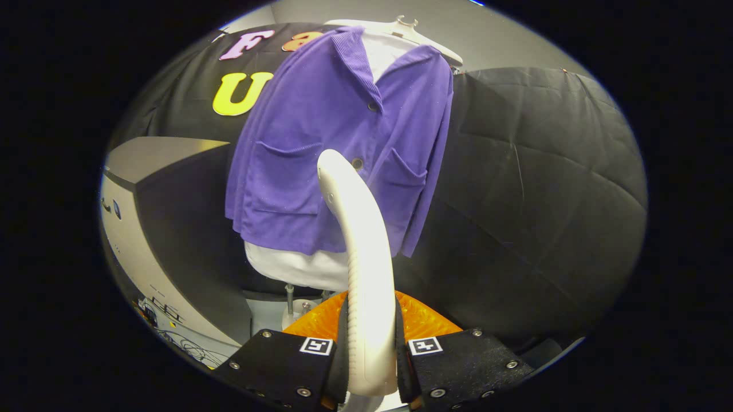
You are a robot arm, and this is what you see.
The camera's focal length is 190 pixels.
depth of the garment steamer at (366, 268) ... 11.0cm
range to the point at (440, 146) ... 34.9cm
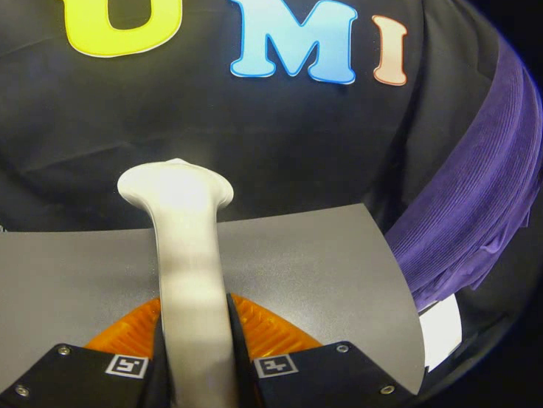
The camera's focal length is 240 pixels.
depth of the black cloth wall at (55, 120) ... 35.5cm
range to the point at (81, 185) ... 51.5cm
